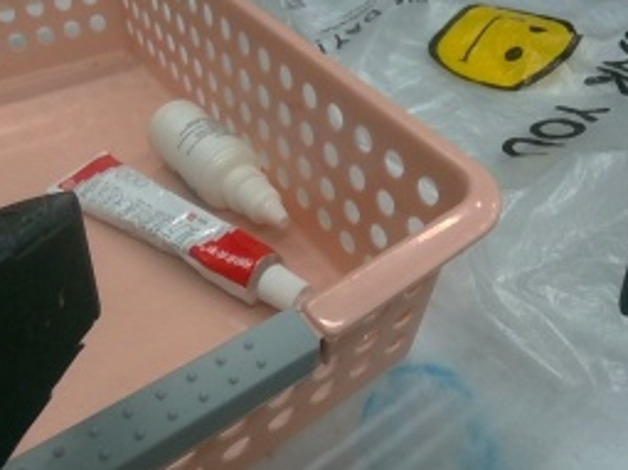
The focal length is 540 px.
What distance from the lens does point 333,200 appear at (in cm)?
20.0

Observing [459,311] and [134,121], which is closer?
[459,311]

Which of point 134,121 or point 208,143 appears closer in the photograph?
point 208,143

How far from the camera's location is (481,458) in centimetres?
17.0

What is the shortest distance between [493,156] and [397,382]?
14.4 cm

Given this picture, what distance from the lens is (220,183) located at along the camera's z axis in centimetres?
22.5

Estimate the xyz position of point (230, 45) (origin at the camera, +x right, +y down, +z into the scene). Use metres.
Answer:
(-0.034, -0.078, 0.222)

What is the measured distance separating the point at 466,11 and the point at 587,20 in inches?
3.56

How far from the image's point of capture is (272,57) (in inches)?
7.82

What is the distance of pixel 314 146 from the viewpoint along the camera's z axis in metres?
0.198

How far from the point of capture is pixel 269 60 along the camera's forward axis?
200 mm

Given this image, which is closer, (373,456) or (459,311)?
(373,456)

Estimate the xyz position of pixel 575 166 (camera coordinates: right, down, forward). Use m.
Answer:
(0.135, -0.036, 0.272)

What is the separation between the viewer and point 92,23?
315mm

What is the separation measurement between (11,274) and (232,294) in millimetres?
141

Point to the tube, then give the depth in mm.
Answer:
(166, 227), 215 mm

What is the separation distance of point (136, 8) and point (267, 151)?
134mm

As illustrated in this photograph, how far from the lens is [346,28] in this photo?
36.4cm

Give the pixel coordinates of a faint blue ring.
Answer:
[427,429]
